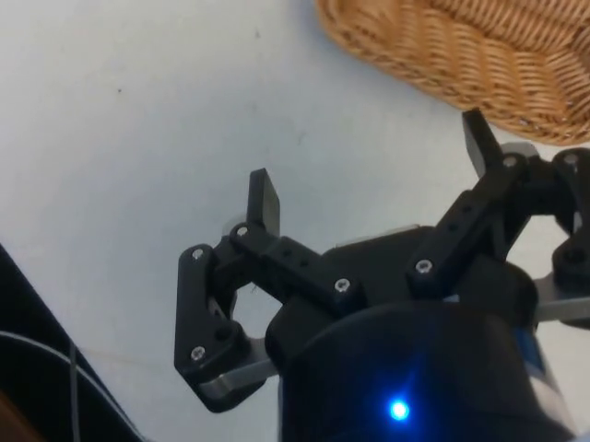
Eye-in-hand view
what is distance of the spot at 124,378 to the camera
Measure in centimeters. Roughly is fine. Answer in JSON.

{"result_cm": 66}

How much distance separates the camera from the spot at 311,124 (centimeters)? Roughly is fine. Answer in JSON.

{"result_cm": 42}

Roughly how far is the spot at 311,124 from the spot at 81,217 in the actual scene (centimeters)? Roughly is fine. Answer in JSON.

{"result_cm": 23}

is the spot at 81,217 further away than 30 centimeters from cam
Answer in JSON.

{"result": true}

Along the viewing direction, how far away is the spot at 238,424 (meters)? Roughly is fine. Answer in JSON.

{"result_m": 0.70}

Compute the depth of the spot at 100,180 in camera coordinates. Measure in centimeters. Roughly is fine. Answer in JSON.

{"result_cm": 47}

